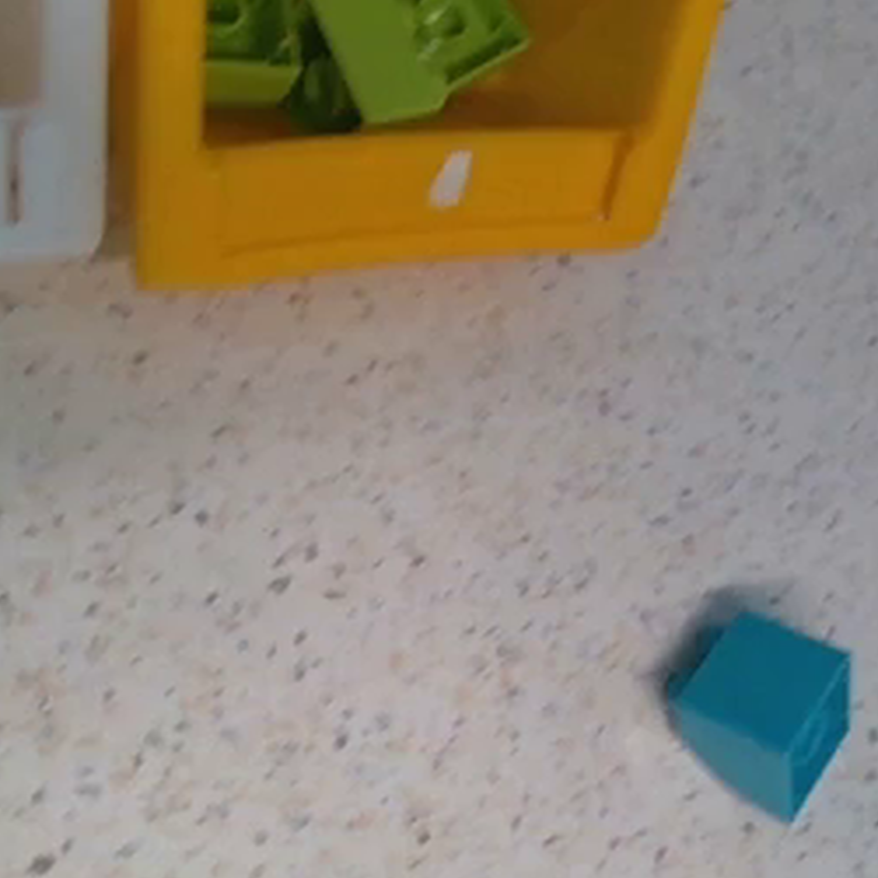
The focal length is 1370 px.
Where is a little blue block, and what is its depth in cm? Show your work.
Position in the image: (757, 711)
Endpoints: (676, 655), (835, 750)
Size in the image = √((835 − 676)² + (750 − 655)²) = 185 px
Physical size ≈ 4.3 cm
Depth = focal length × physical size / size in the image = 1370 × 4.3 / 185 = 31.8 cm
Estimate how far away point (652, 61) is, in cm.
29.0
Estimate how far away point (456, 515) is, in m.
0.307
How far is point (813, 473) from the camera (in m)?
0.359
